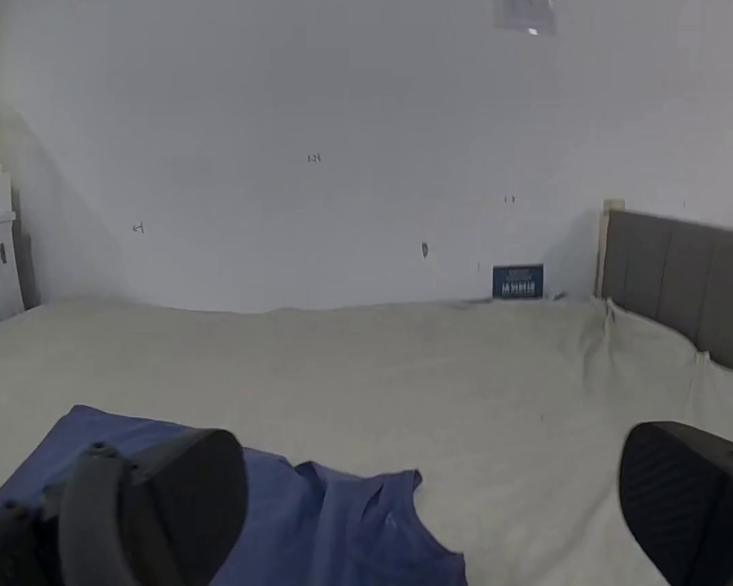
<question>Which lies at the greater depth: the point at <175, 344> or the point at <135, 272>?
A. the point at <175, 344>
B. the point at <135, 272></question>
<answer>B.</answer>
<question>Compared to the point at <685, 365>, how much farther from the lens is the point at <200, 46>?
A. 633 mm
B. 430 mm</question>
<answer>B.</answer>
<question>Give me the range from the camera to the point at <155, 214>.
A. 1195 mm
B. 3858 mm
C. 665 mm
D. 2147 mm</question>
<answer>A.</answer>
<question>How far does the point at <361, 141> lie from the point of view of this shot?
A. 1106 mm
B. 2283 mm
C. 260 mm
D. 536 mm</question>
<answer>A.</answer>
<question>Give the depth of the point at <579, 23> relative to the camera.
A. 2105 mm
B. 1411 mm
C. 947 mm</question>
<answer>C.</answer>
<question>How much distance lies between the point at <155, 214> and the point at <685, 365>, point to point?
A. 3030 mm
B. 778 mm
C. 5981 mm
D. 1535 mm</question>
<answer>D.</answer>
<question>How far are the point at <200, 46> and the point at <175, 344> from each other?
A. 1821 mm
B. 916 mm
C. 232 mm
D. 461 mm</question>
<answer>B.</answer>
